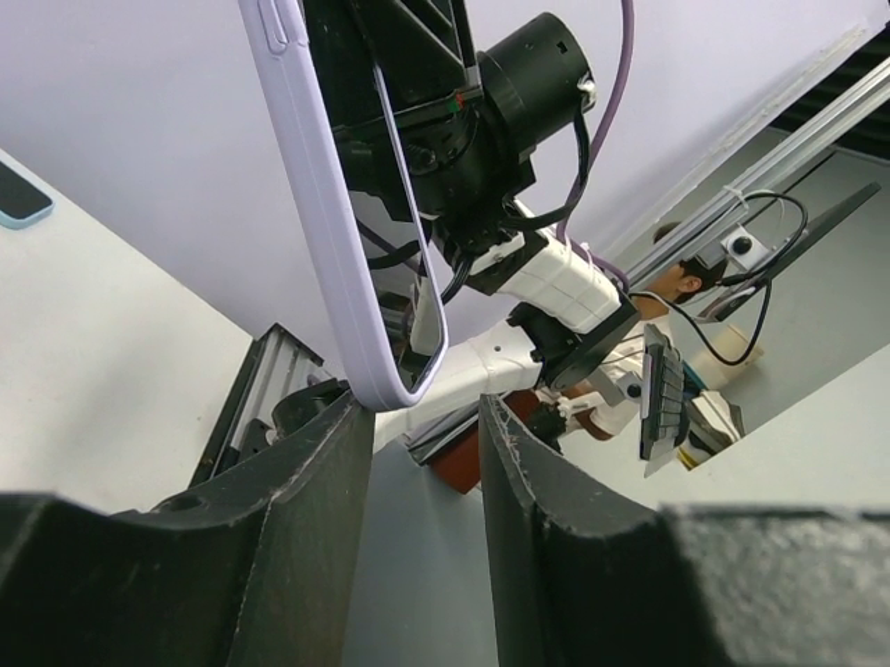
<question>From the jaws, how far left or right is the phone case seen at (273, 21)?</question>
<answer>Best guess: 2.9 centimetres left.</answer>
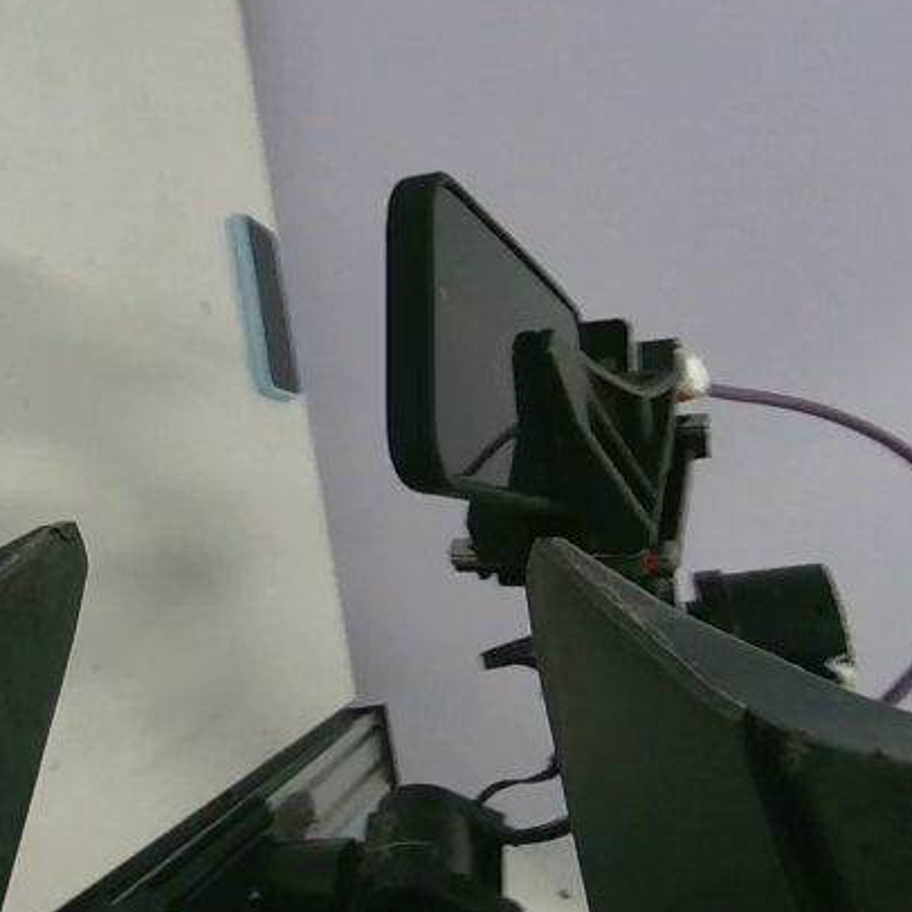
<question>From the jaws, how far left or right is the black phone seen at (461, 284)?</question>
<answer>Best guess: 3.5 centimetres right.</answer>
